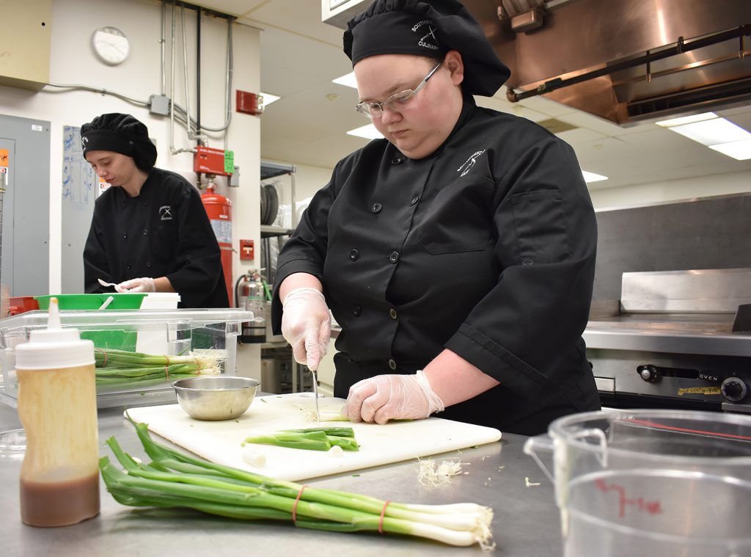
From the camera, how far is the red fire extinguisher at x=221, y=230? (Unit: meters) Just the number. Answer: 3.63
Depth check: which is nearer the camera, the spot at pixel x=536, y=178 or the plastic squeeze bottle? Answer: plastic squeeze bottle
So is the bundle of green onion at x=279, y=498 further from the camera than 2 m, would you say? Answer: No
